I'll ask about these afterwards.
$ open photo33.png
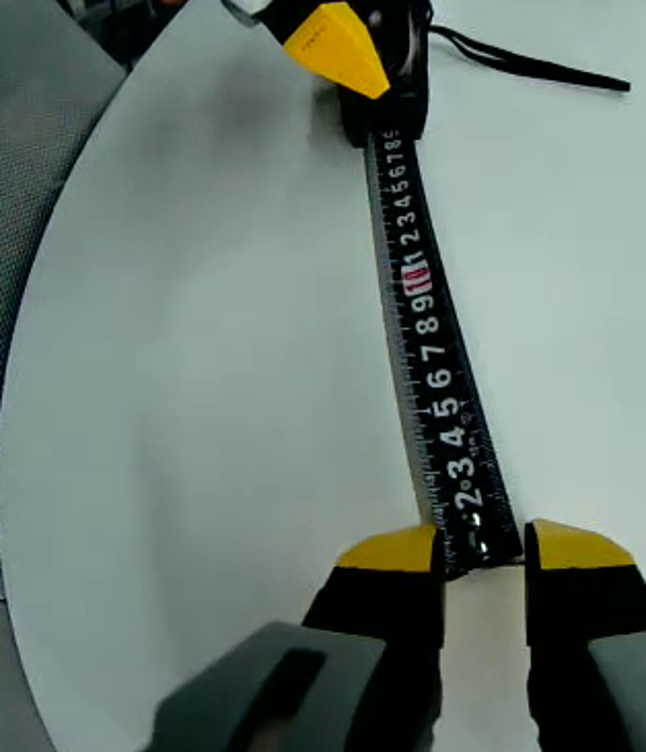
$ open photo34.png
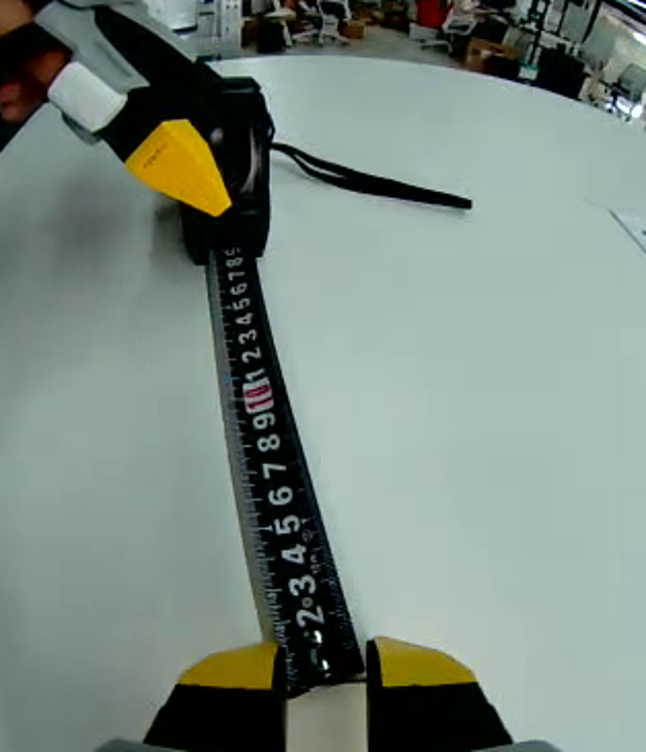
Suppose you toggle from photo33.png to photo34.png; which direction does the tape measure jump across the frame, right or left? Left
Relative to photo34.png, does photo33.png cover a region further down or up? Down
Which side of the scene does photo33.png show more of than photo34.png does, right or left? Left
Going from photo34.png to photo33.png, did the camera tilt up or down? Down
